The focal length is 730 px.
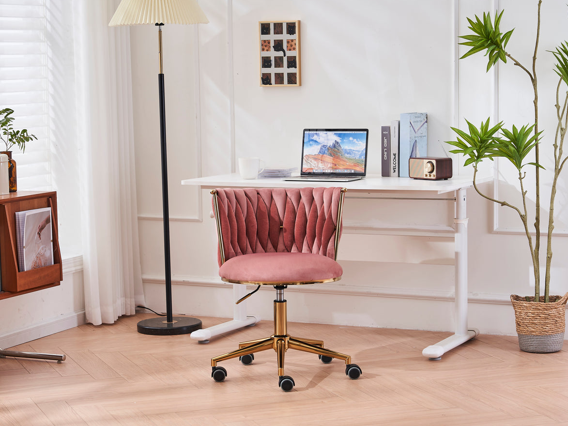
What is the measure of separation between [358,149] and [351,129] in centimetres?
14

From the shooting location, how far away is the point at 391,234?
3.71 metres

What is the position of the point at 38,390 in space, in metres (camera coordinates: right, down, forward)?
(-0.99, 0.72, 2.95)

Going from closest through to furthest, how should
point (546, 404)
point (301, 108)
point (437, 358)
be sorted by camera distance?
point (546, 404) → point (437, 358) → point (301, 108)

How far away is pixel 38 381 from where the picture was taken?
120 inches

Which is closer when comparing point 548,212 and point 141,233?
point 548,212

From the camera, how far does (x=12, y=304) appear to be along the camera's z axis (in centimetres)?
360

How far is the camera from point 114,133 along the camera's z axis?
4005mm

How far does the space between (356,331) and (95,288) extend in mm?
1431

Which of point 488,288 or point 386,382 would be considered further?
point 488,288

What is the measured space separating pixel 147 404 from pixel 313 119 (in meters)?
1.81

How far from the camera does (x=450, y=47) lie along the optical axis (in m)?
3.65

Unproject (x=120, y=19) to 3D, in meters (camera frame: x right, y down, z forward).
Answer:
(-0.79, -0.94, 3.53)

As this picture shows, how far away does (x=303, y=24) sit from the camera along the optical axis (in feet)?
12.7

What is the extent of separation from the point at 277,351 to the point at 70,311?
1.50m

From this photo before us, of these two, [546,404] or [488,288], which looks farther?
[488,288]

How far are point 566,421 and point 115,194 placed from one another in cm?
256

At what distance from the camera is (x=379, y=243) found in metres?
3.63

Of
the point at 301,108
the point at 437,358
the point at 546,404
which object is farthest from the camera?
the point at 301,108

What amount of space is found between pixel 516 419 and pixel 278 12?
2400 millimetres

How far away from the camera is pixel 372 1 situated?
12.3 ft

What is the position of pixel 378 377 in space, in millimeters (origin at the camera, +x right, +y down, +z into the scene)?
(395, 687, 3056)

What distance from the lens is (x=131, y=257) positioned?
4173 mm
